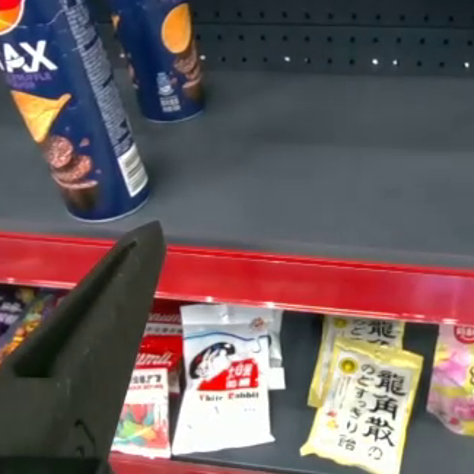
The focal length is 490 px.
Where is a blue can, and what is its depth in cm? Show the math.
Location: (150, 13)
Endpoints: (128, 60), (194, 46)
Size in the image = sqrt((194 - 128)**2 + (60 - 46)**2) = 67 px
Physical size ~ 6.0 cm
Distance from the camera = focal length * physical size / size in the image = 490 * 6.0 / 67 = 43.9 cm
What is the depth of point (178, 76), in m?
0.450
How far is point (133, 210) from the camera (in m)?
0.369
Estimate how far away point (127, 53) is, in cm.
43.7
